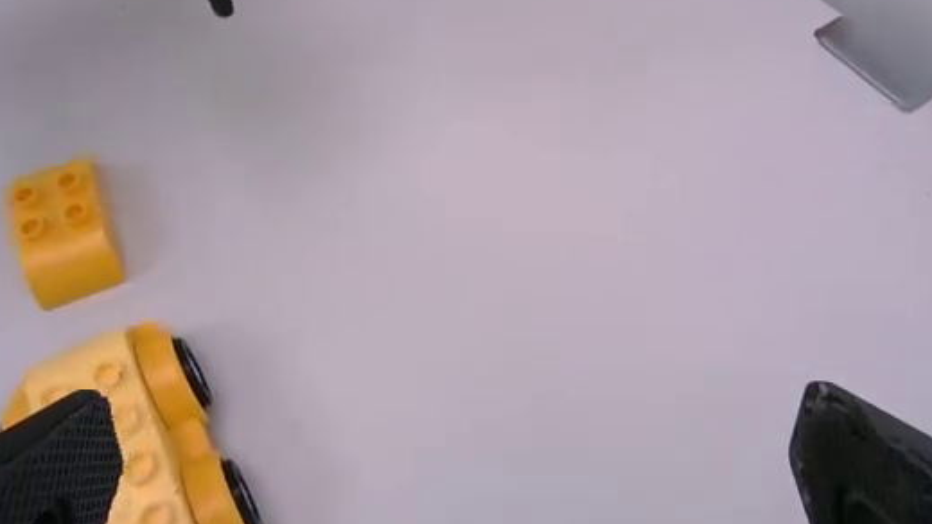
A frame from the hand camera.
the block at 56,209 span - 5.4 centimeters.
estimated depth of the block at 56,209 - 27.4 centimeters.
